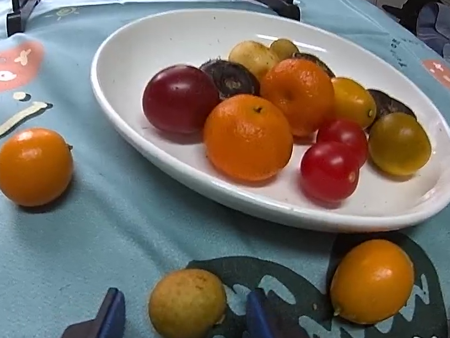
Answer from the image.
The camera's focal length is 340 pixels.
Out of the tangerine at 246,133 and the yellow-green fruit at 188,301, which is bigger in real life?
The tangerine
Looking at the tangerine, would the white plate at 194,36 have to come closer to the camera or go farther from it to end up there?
Closer
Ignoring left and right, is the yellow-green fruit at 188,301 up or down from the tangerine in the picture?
Down
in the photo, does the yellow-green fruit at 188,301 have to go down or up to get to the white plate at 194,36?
Up
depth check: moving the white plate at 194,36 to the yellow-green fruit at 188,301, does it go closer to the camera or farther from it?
Closer
